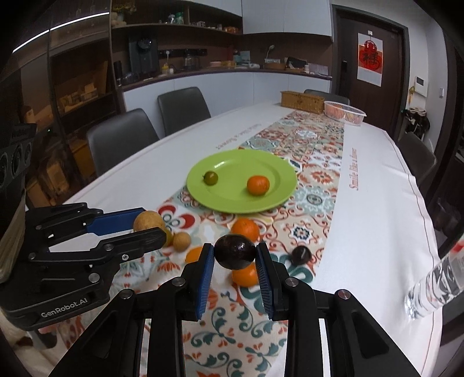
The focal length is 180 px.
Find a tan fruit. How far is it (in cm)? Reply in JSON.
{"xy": [182, 241], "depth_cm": 23.5}
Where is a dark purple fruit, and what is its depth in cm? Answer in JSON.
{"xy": [235, 251], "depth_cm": 11.1}
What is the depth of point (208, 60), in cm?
159.0
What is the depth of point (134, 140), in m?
0.804
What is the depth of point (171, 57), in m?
1.210
